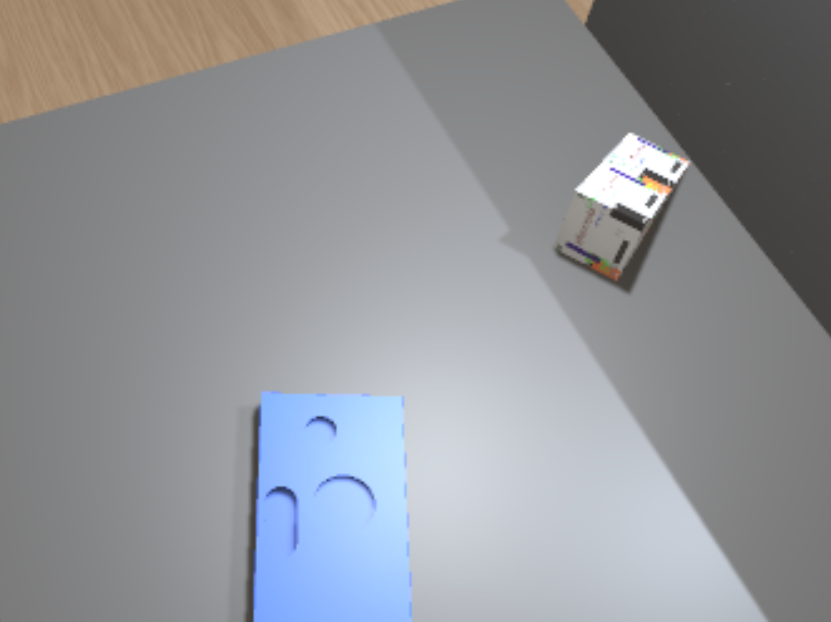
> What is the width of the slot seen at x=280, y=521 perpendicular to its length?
approximately 22 millimetres
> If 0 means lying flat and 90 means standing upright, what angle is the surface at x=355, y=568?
approximately 0 degrees
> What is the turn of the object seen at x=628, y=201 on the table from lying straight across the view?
approximately 60 degrees
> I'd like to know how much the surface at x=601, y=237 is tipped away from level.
approximately 90 degrees
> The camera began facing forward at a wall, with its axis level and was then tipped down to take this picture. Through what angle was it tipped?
approximately 55 degrees
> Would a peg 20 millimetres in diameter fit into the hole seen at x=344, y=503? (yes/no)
yes
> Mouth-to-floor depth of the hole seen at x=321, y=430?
approximately 5 millimetres
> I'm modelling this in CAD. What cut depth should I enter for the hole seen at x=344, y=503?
approximately 4 millimetres
